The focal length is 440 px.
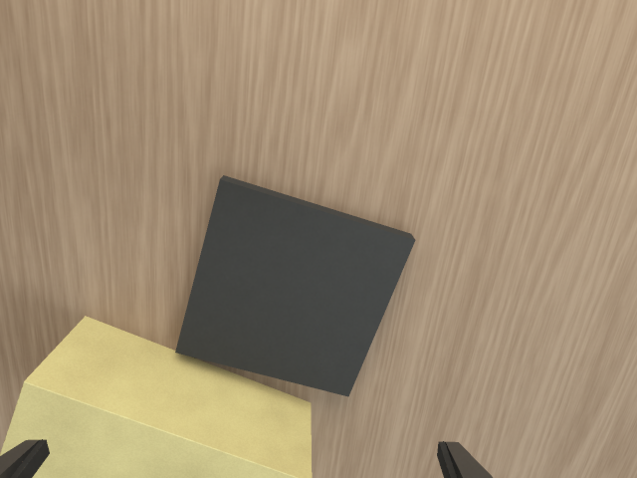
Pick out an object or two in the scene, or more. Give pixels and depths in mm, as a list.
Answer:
- tile [290, 287]: 214 mm
- block [154, 414]: 192 mm

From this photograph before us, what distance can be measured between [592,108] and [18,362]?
0.311m

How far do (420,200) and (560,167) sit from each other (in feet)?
0.219

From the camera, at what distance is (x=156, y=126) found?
0.196 m

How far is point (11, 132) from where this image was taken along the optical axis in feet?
0.641

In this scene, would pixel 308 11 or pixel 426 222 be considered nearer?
pixel 308 11

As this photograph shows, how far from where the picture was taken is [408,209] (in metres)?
0.212

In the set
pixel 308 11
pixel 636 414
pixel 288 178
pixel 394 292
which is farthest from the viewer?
pixel 636 414

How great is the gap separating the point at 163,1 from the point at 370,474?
0.272 metres

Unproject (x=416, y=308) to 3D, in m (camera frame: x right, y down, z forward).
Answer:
(0.051, 0.036, 0.230)

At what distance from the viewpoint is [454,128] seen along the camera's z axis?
0.200m

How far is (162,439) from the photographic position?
0.619ft

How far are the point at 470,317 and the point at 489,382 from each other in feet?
0.147

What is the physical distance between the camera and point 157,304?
8.88 inches

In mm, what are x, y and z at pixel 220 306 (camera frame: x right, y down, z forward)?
(-48, 33, 217)

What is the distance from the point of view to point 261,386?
9.49 inches

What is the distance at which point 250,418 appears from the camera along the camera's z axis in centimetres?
21.6

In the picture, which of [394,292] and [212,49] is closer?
[212,49]
